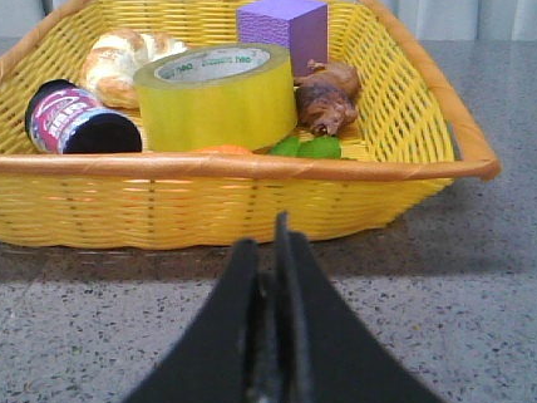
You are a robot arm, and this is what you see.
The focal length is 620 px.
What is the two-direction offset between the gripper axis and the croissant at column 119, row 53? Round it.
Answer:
Shift 12 cm to the left and 6 cm down.
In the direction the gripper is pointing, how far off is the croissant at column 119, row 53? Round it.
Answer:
Estimated 38 cm.
